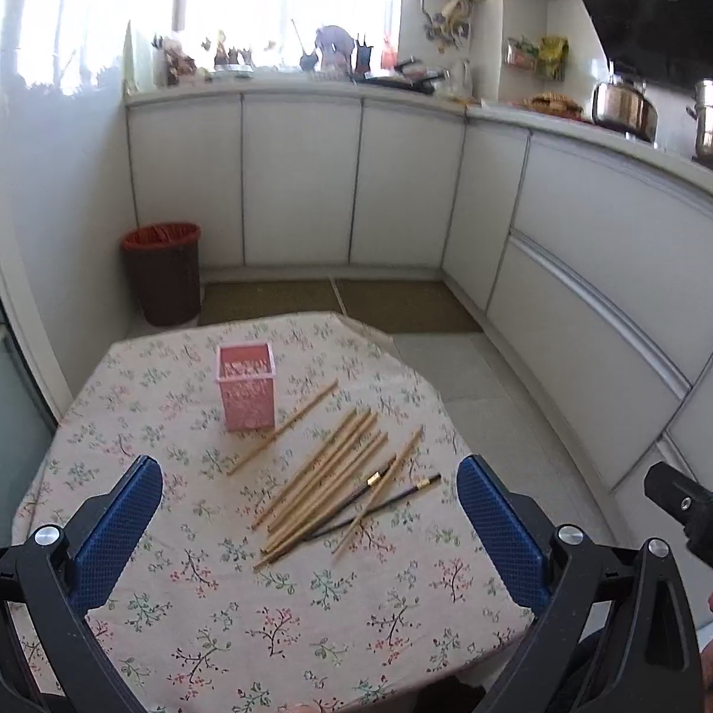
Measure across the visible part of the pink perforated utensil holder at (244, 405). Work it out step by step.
Real size ≈ 7.5 cm
Edge pixels: (219, 386), (273, 386)
Apparent size = 273 - 219 = 54 px
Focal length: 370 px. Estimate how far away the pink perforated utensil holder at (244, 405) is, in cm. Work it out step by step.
Depth = focal length * real size / apparent size = 370 * 7.5 / 54 = 51.4 cm
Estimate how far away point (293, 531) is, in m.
0.417
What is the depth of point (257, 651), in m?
0.284
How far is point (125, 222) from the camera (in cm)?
109.7
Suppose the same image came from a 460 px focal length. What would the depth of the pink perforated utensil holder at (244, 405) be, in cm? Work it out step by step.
Depth = focal length * real size / apparent size = 460 * 7.5 / 54 = 63.9 cm
